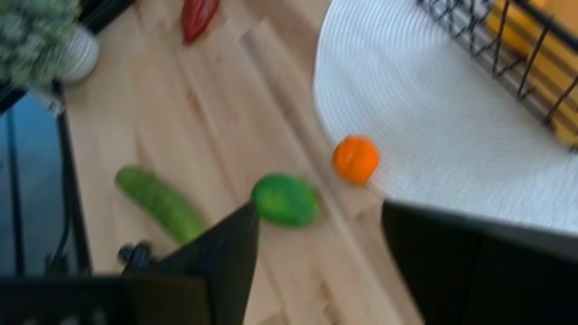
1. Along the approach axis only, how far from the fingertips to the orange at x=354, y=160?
150 millimeters
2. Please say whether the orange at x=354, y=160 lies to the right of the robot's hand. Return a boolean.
True
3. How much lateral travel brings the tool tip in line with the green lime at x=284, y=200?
Left 19 millimeters
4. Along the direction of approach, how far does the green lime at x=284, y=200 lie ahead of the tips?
137 millimeters
